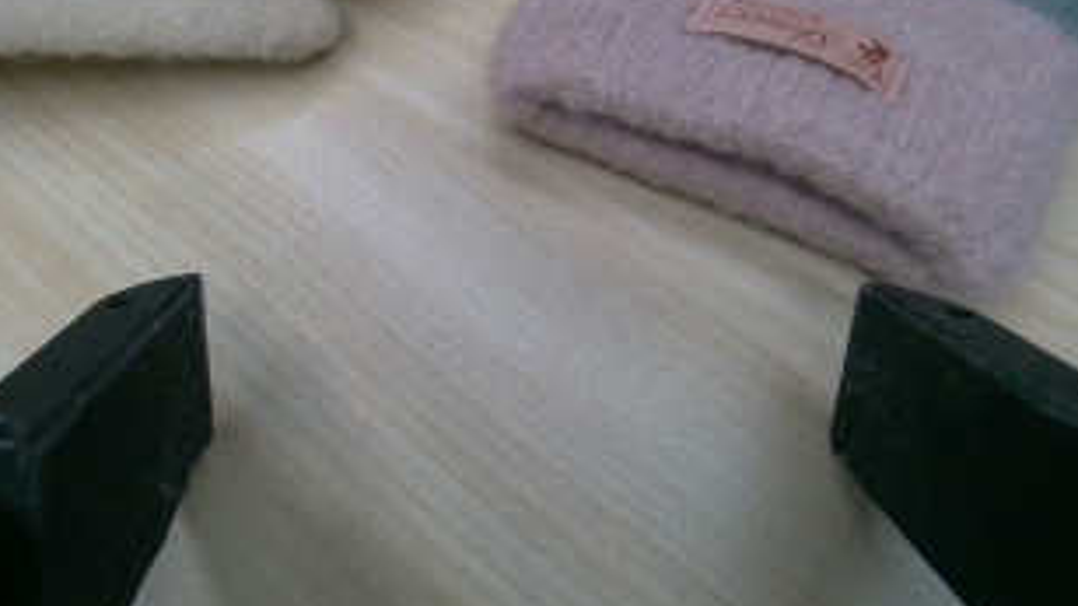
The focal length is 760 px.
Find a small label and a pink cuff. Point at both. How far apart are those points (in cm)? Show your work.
Small label: pixel (778, 26), depth ~ 11.1 cm
Pink cuff: pixel (904, 180), depth ~ 9.9 cm
Offset in the image plane ~ 2.6 cm
Depth offset = 11.1 - 9.9 = 1.2 cm
Distance = sqrt(offset in the image plane**2 + depth offset**2) = sqrt(2.6**2 + 1.2**2) = 2.9 cm
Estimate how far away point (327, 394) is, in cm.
10.4
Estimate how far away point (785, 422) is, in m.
0.10
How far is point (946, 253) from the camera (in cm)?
10.0
